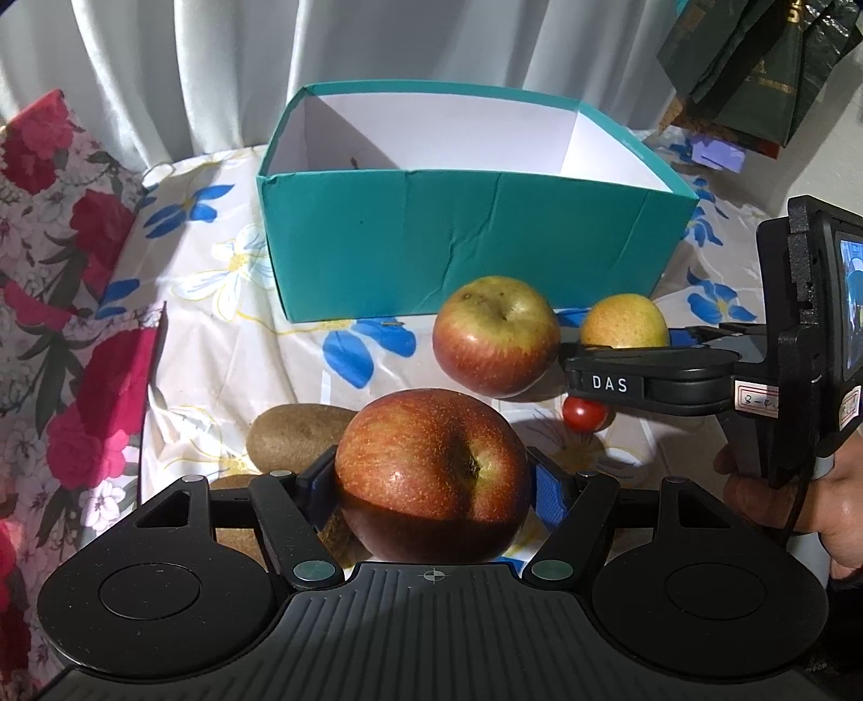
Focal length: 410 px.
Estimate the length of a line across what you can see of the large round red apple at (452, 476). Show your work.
Real span: about 5.6 cm
Edge pixels: (336, 476), (530, 476)
Apparent span = 530 - 336 = 194 px
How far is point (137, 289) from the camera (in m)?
0.274
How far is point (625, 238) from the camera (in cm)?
24.5
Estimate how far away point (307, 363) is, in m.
0.245
